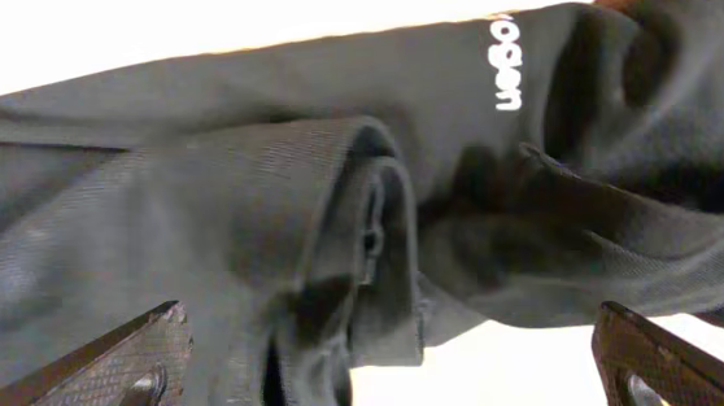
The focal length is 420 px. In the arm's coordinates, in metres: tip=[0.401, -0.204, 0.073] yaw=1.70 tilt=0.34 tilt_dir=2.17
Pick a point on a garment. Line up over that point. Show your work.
Garment: at (300, 186)
Where the gripper would land: (349, 232)
Offset right in the image ~ -0.014 m
Offset up in the image ~ 0.015 m
Image right, in the arm's axes = (cos(yaw), sin(yaw)) = (cos(1.70), sin(1.70)) = (-0.129, 0.992)
Image up, in the arm's axes = (-sin(yaw), cos(yaw)) = (-0.992, -0.129)
Move = offset right * image right + offset up * image up = -0.014 * (-0.129, 0.992) + 0.015 * (-0.992, -0.129) = (-0.013, -0.016) m
New position = tip + move = (0.401, -0.204) + (-0.013, -0.016) = (0.388, -0.220) m
Length of the move = sqrt((-0.013)**2 + (-0.016)**2) = 0.021 m
Lined up to begin with (within 0.02 m)? 0.021 >= 0.02, so no
